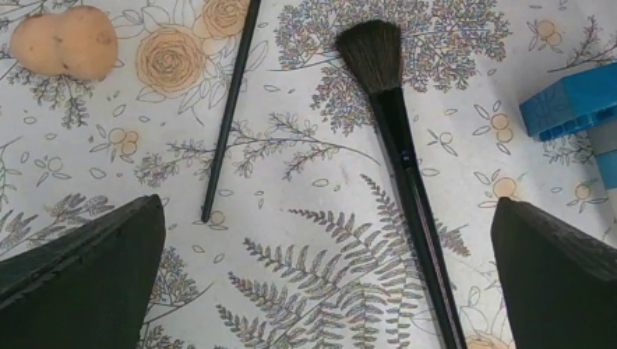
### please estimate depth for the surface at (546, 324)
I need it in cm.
11.3 cm

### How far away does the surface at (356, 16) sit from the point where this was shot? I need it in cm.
33.6 cm

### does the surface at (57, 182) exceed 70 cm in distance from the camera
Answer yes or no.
no

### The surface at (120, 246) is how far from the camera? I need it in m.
0.125 m

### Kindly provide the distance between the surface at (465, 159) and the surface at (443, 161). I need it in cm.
1.2 cm

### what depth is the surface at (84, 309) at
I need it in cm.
10.8 cm

